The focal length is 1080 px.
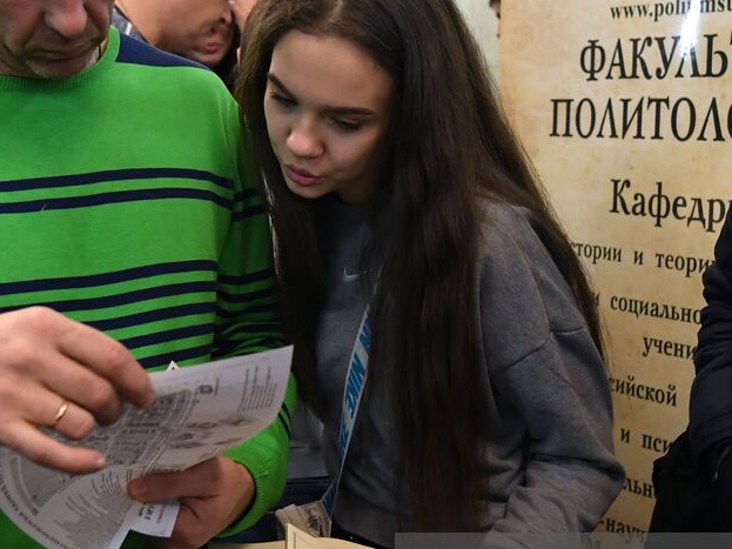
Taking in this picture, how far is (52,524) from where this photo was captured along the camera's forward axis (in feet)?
3.54

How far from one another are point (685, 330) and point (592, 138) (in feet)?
1.58

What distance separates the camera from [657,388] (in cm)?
232

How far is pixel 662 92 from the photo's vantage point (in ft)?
7.42

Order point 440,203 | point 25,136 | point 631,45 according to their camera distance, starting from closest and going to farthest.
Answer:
point 25,136 < point 440,203 < point 631,45

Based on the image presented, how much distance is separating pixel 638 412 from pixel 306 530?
1146 millimetres

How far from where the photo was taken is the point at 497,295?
1460 mm

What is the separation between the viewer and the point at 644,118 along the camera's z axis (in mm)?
2307

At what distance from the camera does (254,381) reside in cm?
100

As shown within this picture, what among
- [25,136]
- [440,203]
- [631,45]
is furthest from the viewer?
[631,45]

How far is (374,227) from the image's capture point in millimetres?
1557

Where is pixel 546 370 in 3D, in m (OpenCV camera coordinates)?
(0.24, 0.13, 1.45)

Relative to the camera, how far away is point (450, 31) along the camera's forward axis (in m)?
1.52

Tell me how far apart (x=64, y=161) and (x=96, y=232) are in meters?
0.09

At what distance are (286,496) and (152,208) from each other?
0.66 meters

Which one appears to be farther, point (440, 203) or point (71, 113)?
point (440, 203)

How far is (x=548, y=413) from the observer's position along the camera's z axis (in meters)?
1.45

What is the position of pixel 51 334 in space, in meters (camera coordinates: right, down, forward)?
(-0.25, 0.05, 0.87)

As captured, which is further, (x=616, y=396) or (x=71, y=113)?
(x=616, y=396)

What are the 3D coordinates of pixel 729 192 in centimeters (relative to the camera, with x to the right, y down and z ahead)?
(73, -16, 214)

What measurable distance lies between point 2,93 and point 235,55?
7.23 feet

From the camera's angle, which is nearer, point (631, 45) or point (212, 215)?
point (212, 215)

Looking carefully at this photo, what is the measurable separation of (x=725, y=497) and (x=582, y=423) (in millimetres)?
224
